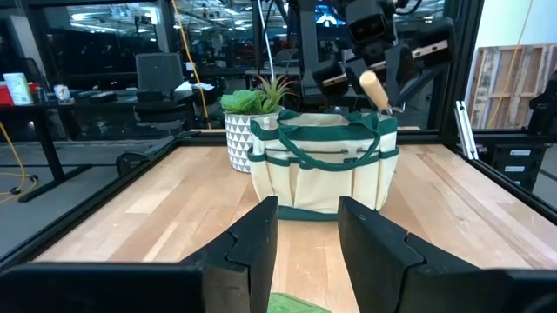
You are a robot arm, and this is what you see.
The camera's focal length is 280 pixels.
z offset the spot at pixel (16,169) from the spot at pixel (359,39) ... 239.3 centimetres
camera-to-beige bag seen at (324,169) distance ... 37.2 centimetres
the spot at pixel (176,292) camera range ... 3.6 centimetres
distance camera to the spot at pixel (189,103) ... 222.4 centimetres
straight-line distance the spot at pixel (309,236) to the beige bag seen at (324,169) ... 9.9 centimetres
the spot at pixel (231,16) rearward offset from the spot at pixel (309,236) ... 282.0 centimetres
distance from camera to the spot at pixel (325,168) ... 36.7 centimetres
